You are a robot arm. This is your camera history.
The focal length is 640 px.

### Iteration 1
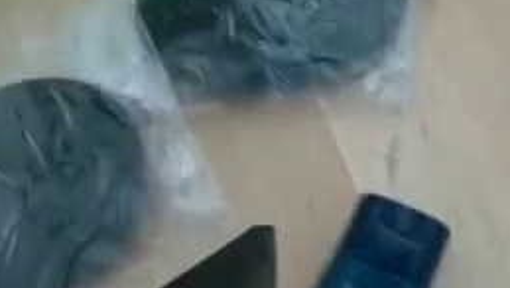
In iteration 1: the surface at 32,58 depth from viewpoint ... 24.3 centimetres

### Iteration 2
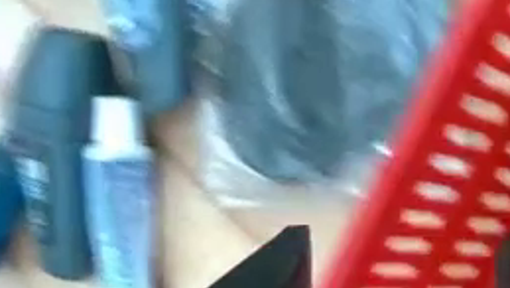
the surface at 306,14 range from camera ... 21.1 centimetres
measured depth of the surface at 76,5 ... 33.5 centimetres
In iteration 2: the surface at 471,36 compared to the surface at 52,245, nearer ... the surface at 471,36

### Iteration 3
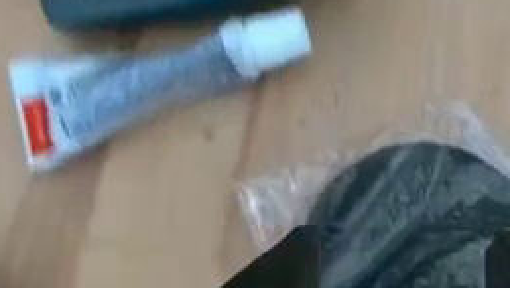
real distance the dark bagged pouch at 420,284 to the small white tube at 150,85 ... 10.1 centimetres

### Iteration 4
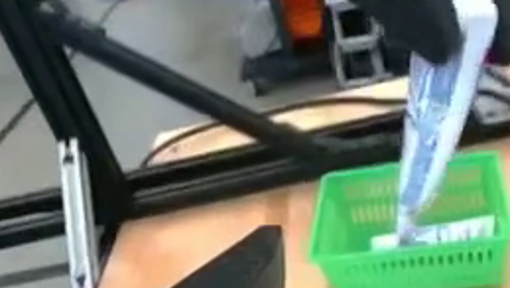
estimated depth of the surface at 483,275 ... 45.2 centimetres
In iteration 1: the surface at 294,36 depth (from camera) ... 21.8 centimetres
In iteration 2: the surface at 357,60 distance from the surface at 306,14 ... 2.6 centimetres
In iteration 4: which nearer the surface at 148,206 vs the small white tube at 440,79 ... the small white tube at 440,79
